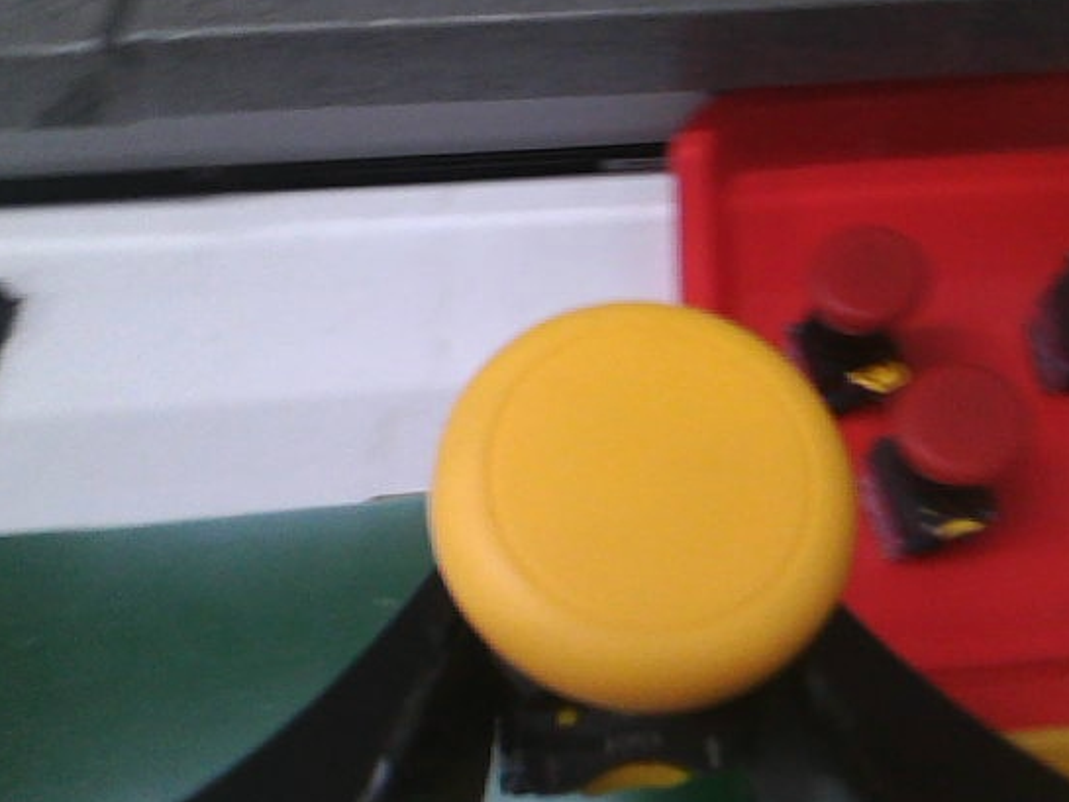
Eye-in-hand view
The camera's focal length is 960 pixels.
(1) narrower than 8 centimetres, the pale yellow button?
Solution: Yes.
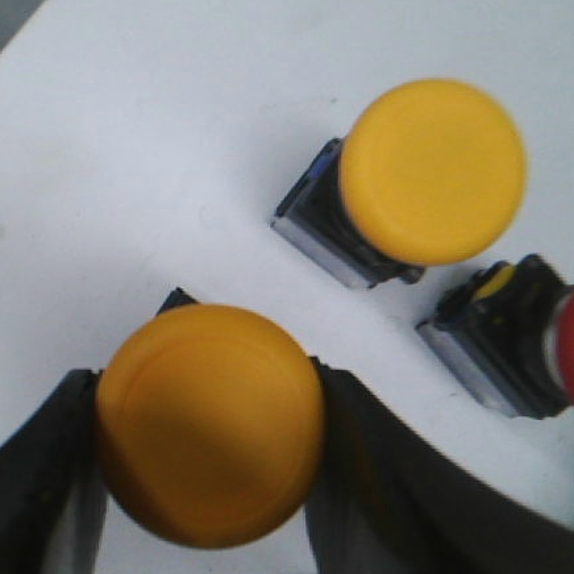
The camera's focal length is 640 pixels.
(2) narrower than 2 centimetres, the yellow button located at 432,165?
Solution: No.
